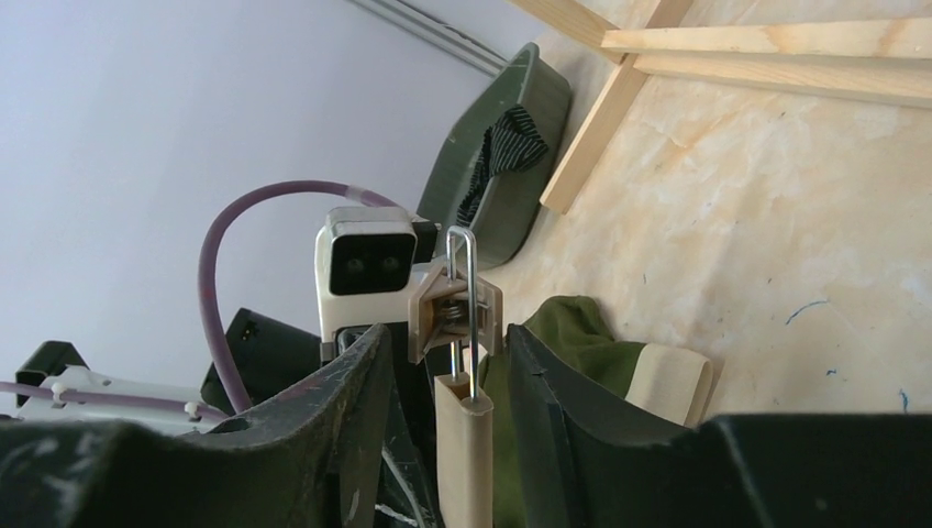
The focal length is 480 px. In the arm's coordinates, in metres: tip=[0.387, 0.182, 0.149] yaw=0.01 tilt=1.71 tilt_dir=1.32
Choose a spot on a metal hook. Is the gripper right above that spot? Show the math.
Metal hook: at (474, 334)
Going straight down, the gripper lands at: (453, 332)
Offset right in the picture ≈ 0.002 m
Offset up in the picture ≈ 0.000 m
Picture right, in the arm's axes = (cos(yaw), sin(yaw)) = (cos(0.01), sin(0.01)) = (1.000, 0.010)
Picture up, in the arm's axes = (-sin(yaw), cos(yaw)) = (-0.010, 1.000)
Move = offset right × picture right + offset up × picture up = 0.002 × (1.000, 0.010) + 0.000 × (-0.010, 1.000) = (0.002, 0.000) m
Goal = tip + move = (0.387, 0.182) + (0.002, 0.000) = (0.389, 0.182) m
Distance to move = √(0.002² + 0.000²) = 0.002 m
Lined up (within 0.02 m)? 0.002 < 0.02, so yes
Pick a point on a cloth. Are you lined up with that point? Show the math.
Cloth: at (567, 325)
Going straight down, the gripper lands at: (453, 332)
Offset right in the picture ≈ -0.055 m (measured parallel to the ground, though from here the point appears right of the landing spot)
Offset up in the picture ≈ 0.125 m
Picture right, in the arm's axes = (cos(yaw), sin(yaw)) = (cos(0.01), sin(0.01)) = (1.000, 0.010)
Picture up, in the arm's axes = (-sin(yaw), cos(yaw)) = (-0.010, 1.000)
Move = offset right × picture right + offset up × picture up = -0.055 × (1.000, 0.010) + 0.125 × (-0.010, 1.000) = (-0.056, 0.124) m
Goal = tip + move = (0.387, 0.182) + (-0.056, 0.124) = (0.331, 0.306) m
Distance to move = √((-0.056)² + 0.124²) = 0.136 m
Lined up (within 0.02 m)? 0.136 ≥ 0.02, so no
